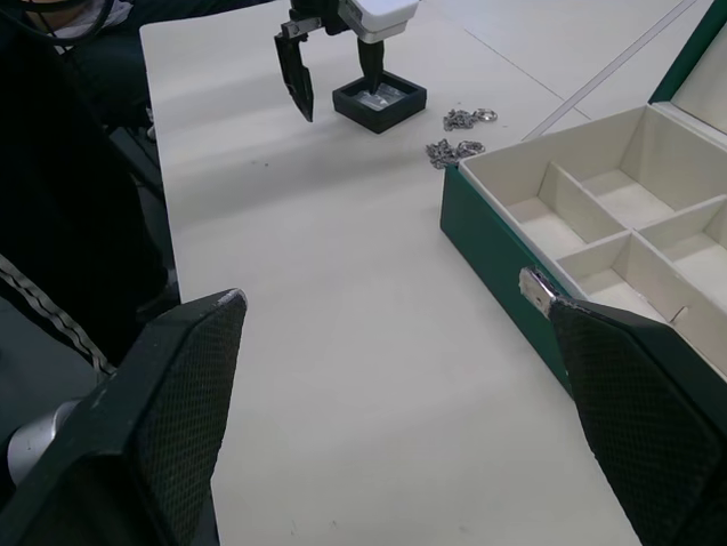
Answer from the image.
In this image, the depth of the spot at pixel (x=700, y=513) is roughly 2.4 inches.
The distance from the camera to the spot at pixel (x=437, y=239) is 12.9 inches.
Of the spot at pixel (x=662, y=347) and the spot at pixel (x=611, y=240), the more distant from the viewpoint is the spot at pixel (x=611, y=240).
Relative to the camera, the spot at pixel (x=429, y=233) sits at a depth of 13.0 inches.
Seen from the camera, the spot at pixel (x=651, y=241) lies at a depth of 11.2 inches.
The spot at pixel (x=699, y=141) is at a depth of 11.5 inches.
